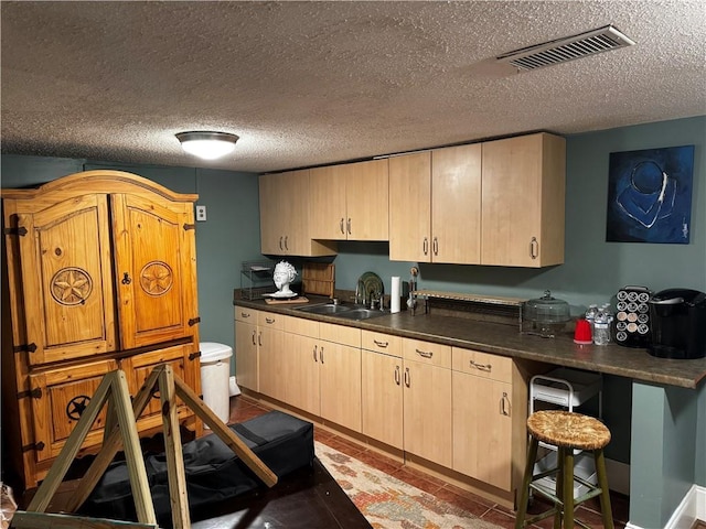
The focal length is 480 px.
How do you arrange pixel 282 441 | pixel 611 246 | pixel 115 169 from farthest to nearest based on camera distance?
pixel 115 169 > pixel 611 246 > pixel 282 441

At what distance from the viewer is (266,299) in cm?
468

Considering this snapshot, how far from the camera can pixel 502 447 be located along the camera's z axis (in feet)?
9.12

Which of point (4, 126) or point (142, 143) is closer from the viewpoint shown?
point (4, 126)

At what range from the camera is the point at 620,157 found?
2840 mm

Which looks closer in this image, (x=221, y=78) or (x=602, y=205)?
(x=221, y=78)

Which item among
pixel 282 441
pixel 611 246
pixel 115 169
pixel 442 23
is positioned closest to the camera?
pixel 442 23

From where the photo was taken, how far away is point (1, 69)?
5.22 feet

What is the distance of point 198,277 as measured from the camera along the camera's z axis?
4.49 metres

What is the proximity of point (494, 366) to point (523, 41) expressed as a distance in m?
1.87

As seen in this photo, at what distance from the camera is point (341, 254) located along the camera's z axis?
4.62m

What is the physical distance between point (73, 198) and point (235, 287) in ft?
6.48

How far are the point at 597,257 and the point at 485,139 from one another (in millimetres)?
1014

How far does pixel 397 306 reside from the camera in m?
3.86

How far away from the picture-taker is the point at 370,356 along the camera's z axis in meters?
3.46

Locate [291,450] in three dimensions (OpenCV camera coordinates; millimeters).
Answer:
(-212, 645, 1665)

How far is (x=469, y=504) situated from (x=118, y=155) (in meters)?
3.38

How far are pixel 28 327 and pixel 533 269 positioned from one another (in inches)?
126

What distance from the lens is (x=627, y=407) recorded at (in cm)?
289

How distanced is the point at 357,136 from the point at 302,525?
2.16 meters

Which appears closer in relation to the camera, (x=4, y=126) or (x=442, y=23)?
(x=442, y=23)

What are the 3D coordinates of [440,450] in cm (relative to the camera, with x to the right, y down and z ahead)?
(56, 119, 308)

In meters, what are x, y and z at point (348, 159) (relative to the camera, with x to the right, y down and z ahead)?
(-0.04, -0.86, 3.89)
